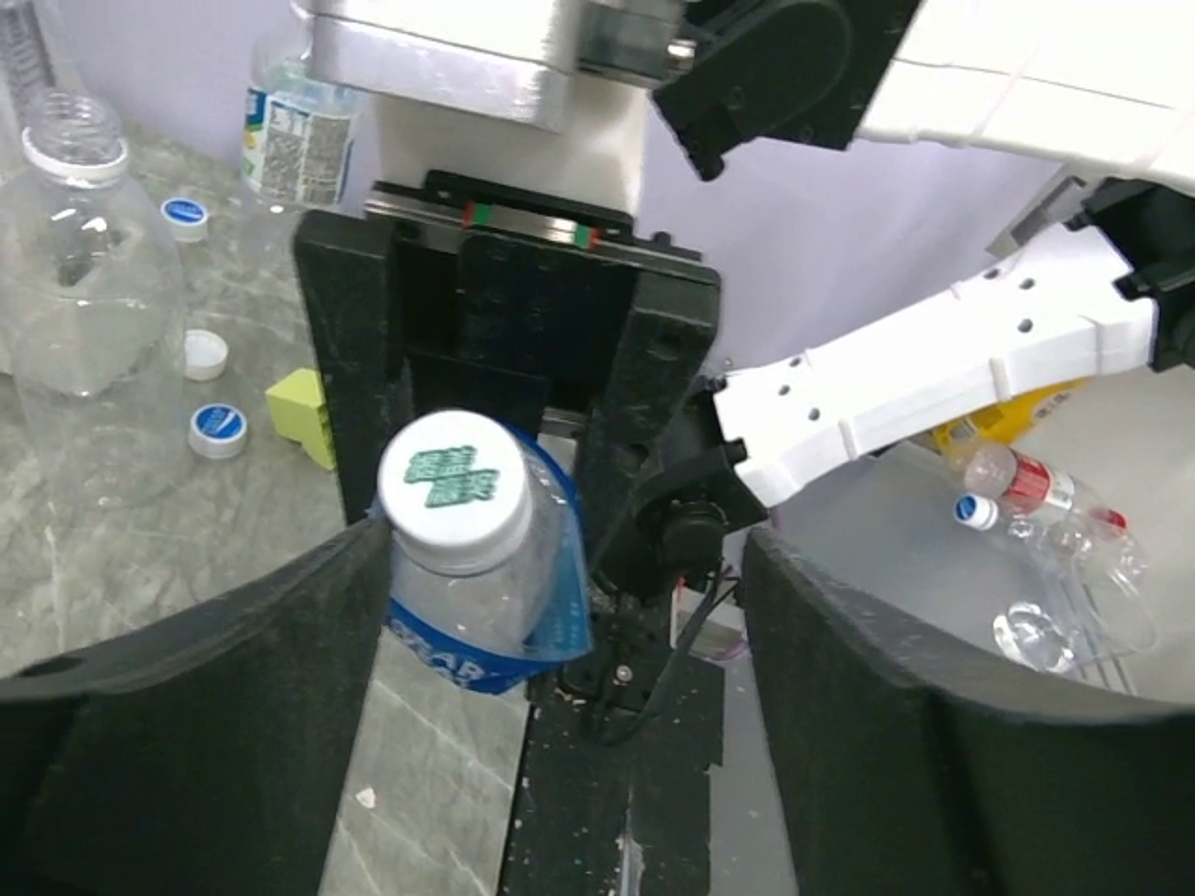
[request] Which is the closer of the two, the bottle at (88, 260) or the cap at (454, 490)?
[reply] the cap
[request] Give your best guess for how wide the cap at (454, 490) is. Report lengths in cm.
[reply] approximately 2.8 cm
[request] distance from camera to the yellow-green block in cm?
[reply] approximately 42.9 cm
